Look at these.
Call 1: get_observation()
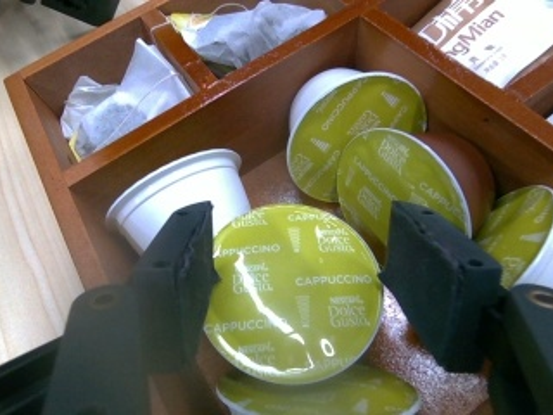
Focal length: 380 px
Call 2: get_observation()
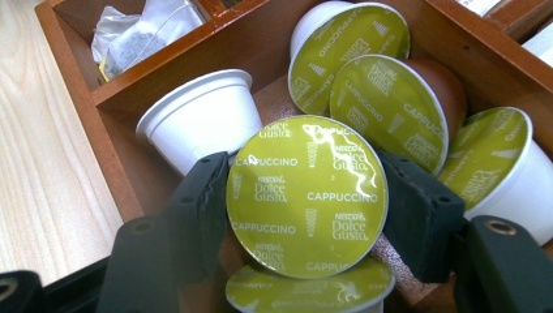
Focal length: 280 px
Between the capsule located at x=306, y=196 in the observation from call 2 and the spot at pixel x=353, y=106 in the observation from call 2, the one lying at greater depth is the spot at pixel x=353, y=106 in the observation from call 2.
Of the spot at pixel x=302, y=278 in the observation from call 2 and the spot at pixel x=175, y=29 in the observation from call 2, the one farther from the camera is the spot at pixel x=175, y=29 in the observation from call 2.
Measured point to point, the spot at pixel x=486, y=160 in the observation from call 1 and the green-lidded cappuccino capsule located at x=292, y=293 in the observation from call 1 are 3.3 inches apart.
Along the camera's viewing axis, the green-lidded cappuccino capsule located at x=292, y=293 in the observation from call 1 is 3.4 inches out.
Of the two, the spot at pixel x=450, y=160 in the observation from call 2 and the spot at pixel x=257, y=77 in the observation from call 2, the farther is the spot at pixel x=257, y=77 in the observation from call 2.
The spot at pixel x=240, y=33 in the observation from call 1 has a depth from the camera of 5.6 inches.
